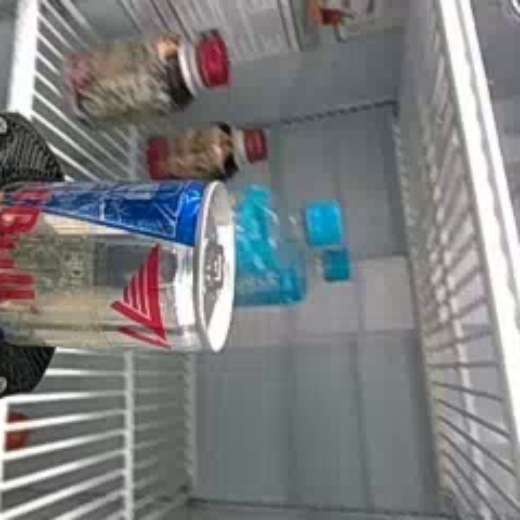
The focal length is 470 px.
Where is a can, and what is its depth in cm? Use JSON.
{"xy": [87, 265], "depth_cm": 13.0}
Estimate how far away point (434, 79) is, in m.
0.32
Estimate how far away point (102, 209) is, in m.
0.14
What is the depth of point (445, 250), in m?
0.37
